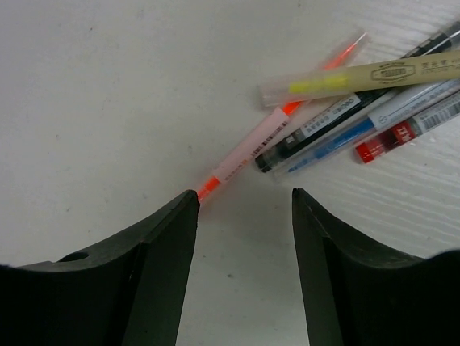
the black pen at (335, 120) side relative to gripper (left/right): Right
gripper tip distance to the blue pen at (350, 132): 6 cm
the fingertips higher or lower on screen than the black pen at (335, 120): Lower
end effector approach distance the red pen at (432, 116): 2 cm
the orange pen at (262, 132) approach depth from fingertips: 3 cm
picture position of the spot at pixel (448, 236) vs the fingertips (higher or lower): Lower
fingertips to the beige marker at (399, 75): 9 cm
